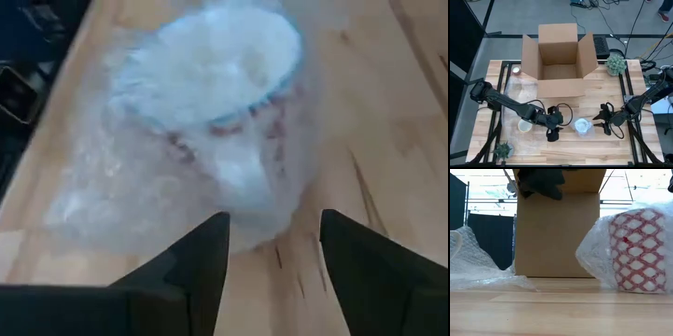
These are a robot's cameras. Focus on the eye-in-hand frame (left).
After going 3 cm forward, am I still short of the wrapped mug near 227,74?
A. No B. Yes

B.

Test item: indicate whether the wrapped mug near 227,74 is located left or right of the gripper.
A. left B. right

A.

